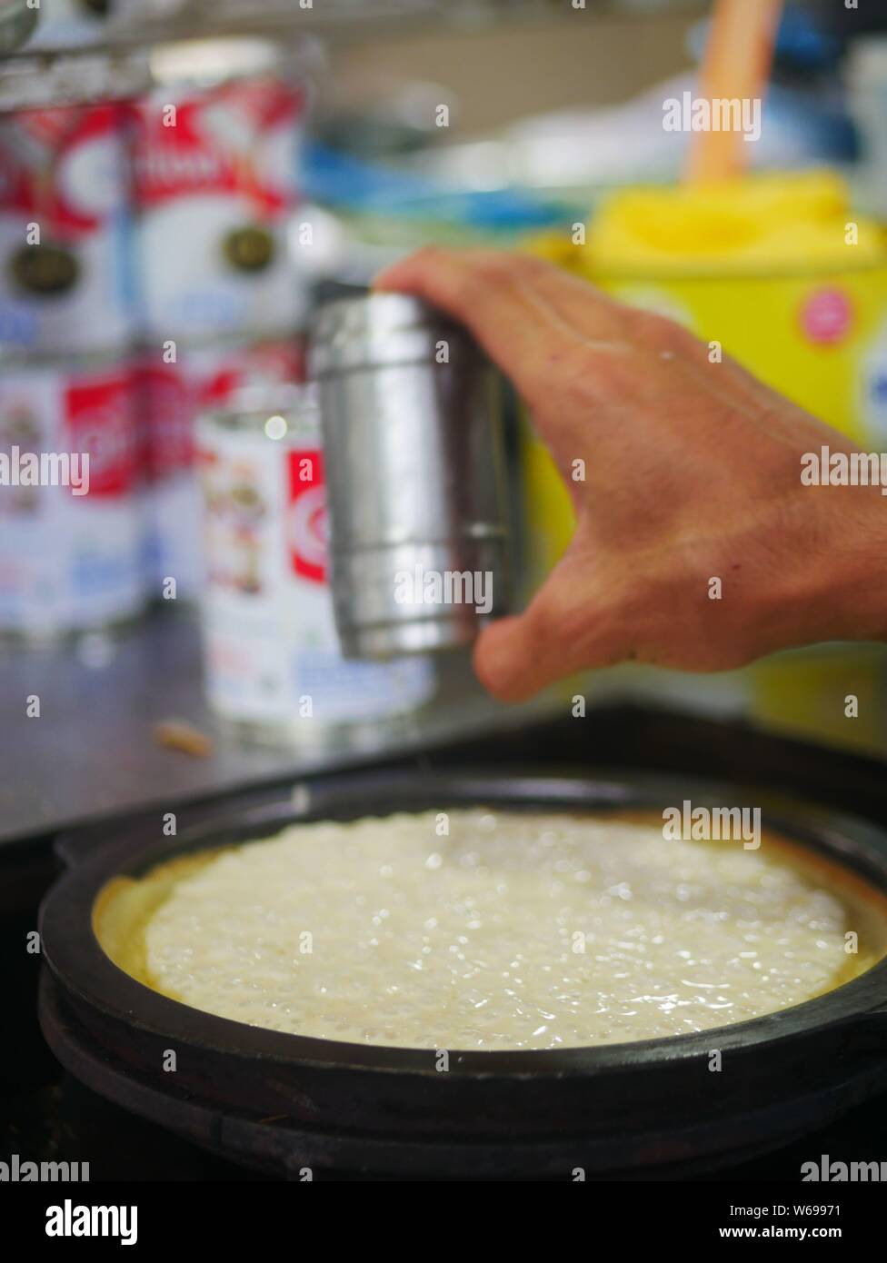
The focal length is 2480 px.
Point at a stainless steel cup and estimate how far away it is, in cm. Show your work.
Pixel: (410, 475)
Edges: (392, 295), (427, 650)
Span in the image = √((427 - 392)² + (650 - 295)²) = 357 px
Physical span ≈ 10.3 cm
Depth = focal length × physical span / span in the image = 2480 × 10.3 / 357 = 71.6 cm
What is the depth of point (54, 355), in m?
0.918
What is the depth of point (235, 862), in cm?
75.0
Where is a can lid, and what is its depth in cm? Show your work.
Pixel: (232, 61)
Edges: (151, 65), (321, 54)
Span in the image = √((321 - 151)² + (65 - 54)²) = 170 px
Physical span ≈ 6.5 cm
Depth = focal length × physical span / span in the image = 2480 × 6.5 / 170 = 94.8 cm
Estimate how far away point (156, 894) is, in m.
0.728
